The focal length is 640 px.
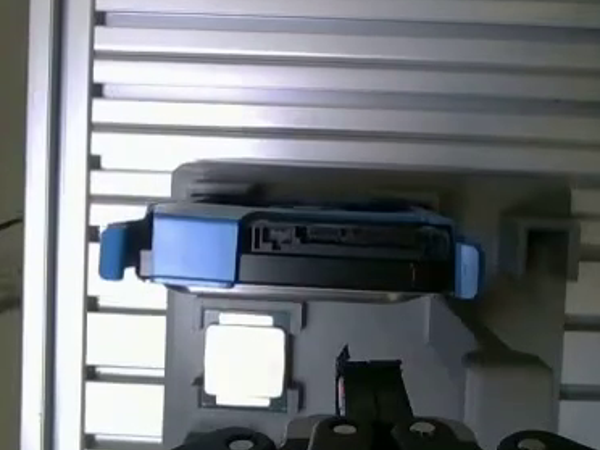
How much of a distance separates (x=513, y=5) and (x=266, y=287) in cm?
22.9

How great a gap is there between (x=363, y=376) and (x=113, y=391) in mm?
248

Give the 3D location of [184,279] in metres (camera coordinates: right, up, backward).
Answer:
(-0.035, -0.017, -0.198)

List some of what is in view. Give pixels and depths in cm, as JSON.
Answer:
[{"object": "disk", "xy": [289, 250], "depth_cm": 19.8}]

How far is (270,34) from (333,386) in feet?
0.633

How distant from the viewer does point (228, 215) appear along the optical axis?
8.00 inches

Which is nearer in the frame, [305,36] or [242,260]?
[242,260]

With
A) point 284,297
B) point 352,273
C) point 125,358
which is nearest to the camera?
point 352,273

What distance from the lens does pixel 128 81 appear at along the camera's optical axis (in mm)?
350

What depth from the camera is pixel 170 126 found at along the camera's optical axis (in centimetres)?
35.1

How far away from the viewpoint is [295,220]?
204mm

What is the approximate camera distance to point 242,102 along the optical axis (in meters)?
0.347

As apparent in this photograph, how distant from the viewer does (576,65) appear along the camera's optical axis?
336mm

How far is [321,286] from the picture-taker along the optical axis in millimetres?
198

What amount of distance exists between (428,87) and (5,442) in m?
1.175

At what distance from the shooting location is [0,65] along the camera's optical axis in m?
1.151

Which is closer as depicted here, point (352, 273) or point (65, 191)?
point (352, 273)

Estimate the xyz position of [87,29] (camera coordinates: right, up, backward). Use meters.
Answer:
(-0.116, 0.107, -0.349)
